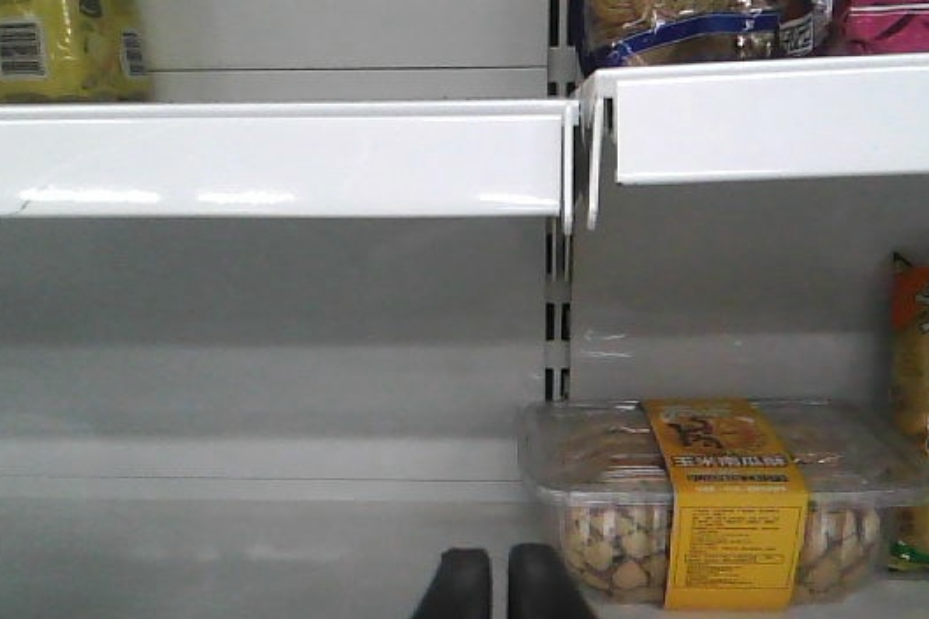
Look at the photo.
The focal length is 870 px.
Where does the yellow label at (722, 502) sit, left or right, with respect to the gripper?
right
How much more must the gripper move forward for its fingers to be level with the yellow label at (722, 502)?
roughly 325 millimeters
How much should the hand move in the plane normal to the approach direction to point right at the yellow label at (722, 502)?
128 millimeters to the right, 158 millimeters down
